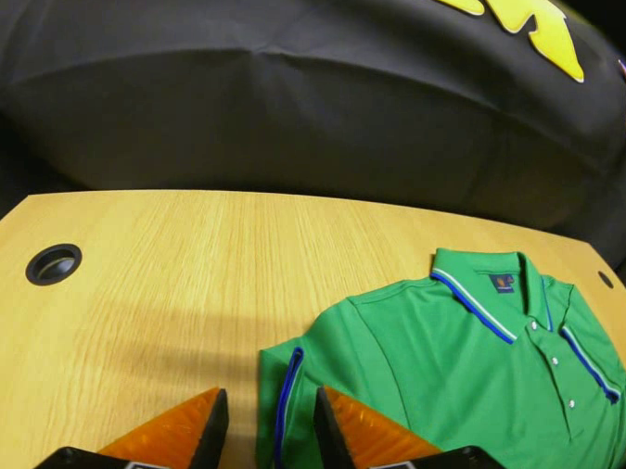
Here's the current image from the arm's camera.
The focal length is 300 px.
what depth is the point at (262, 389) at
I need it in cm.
about 13.5 centimeters
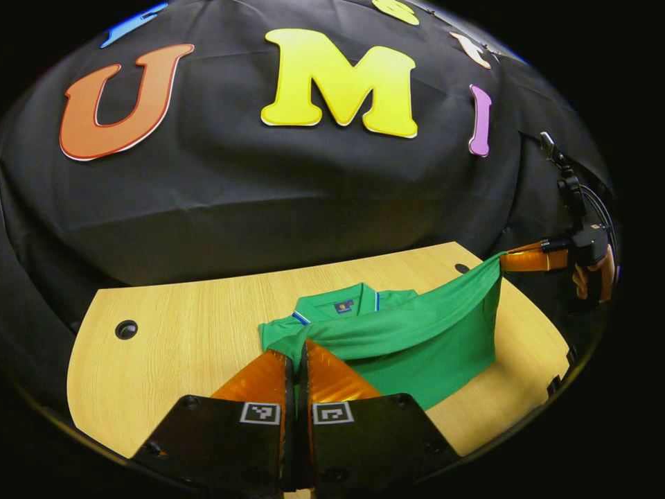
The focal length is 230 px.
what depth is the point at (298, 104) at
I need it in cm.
about 31.1 centimeters
